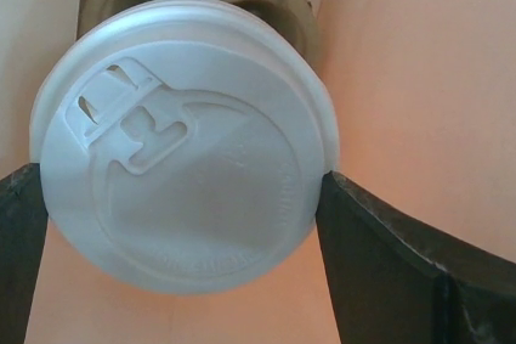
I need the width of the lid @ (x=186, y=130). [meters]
I'd put it at 0.080 meters.
